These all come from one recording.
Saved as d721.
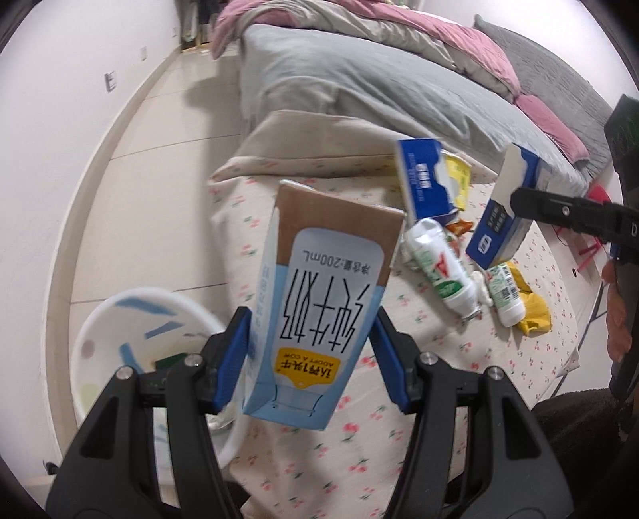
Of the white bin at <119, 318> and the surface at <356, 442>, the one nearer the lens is the surface at <356, 442>.
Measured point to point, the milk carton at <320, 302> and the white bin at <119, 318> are 23.1 cm apart.
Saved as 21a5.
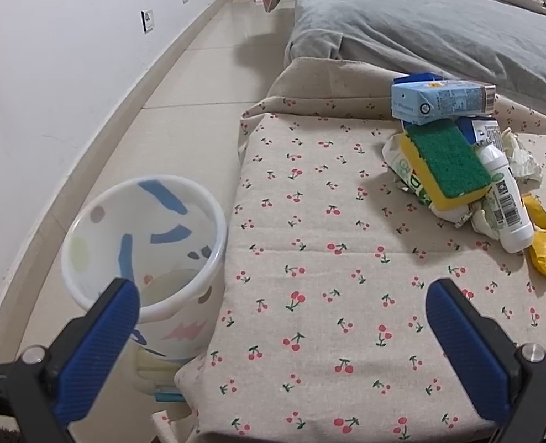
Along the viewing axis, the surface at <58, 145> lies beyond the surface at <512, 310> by 46.5 cm.
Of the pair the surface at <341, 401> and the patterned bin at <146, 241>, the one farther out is the patterned bin at <146, 241>.
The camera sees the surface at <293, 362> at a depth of 23.8 cm.
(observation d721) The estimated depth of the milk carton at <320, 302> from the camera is 9.0 cm.
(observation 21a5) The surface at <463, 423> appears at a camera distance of 19.1 cm.
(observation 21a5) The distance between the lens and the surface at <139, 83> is 107.6 cm.
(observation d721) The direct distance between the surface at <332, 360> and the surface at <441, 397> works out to 4.9 cm.
